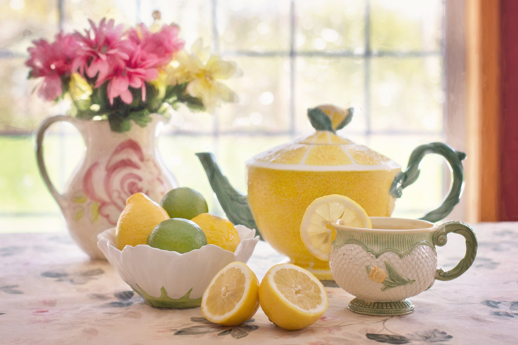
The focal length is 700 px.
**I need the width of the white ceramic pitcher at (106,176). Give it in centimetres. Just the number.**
16.4

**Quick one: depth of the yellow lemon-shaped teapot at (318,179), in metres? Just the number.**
0.725

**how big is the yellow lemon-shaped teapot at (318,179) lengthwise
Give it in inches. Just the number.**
10.4

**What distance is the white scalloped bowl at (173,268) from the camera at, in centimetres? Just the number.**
61.9

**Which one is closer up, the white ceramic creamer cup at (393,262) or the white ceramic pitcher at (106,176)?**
white ceramic creamer cup

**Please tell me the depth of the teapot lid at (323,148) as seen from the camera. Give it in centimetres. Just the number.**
74.9

